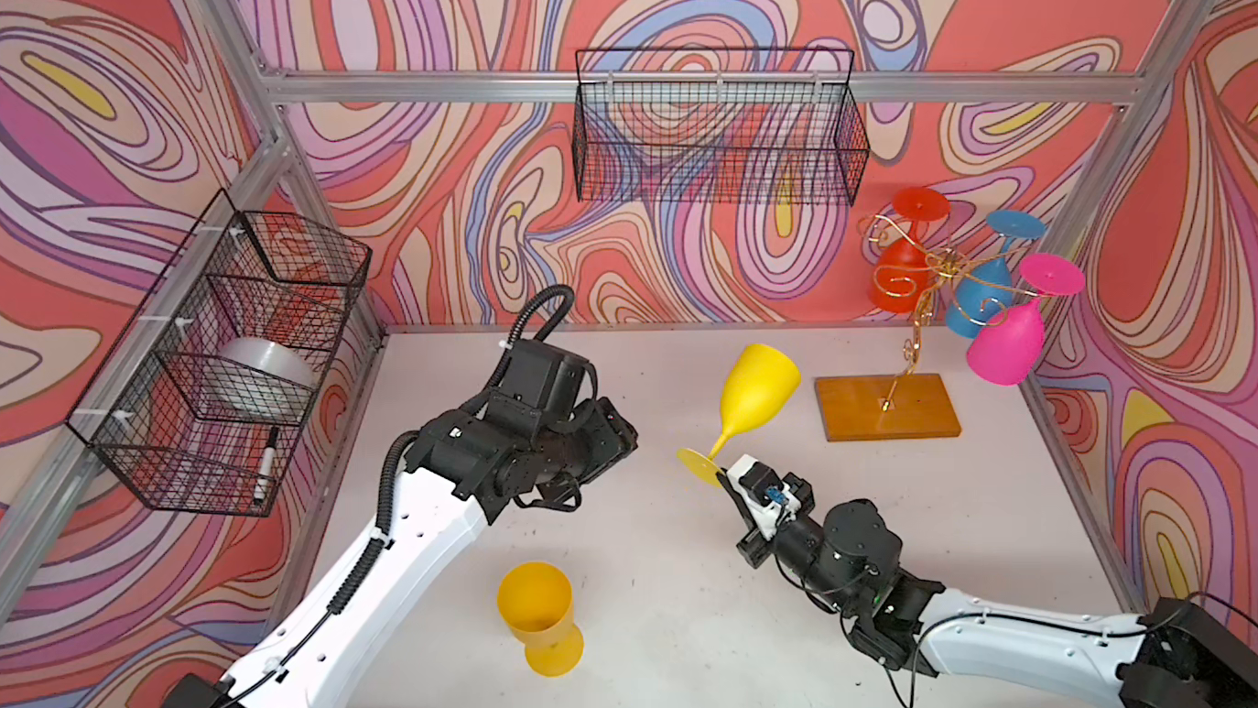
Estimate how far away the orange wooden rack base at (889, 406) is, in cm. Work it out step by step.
Opposite edges: (821, 411), (957, 402)
True size ≈ 22.6 cm
Apparent size = √((957 - 821)² + (411 - 402)²) = 136 px
Focal length ≈ 670 px
Depth = focal length × true size / apparent size = 670 × 22.6 / 136 = 111.3 cm
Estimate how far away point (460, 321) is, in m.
1.265
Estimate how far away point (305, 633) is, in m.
0.418
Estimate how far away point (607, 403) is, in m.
0.695
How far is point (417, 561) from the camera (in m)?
0.458
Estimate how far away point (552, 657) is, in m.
0.855
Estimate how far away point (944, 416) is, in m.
1.111
